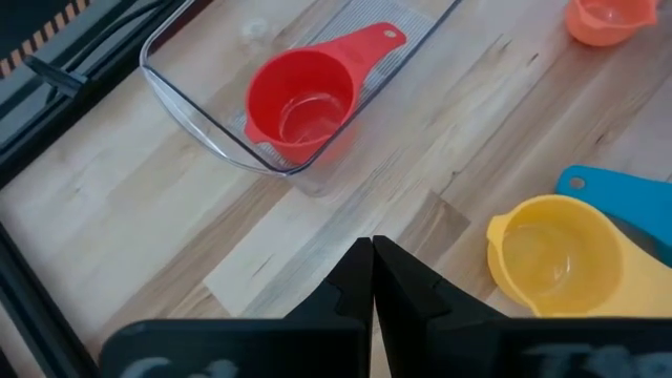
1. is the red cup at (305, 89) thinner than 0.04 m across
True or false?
False
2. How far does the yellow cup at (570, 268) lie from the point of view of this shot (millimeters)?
248 mm
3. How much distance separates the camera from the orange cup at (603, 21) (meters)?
0.272 m
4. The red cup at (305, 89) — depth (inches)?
12.1 in
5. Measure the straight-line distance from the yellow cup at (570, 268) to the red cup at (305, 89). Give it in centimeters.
25.7 cm
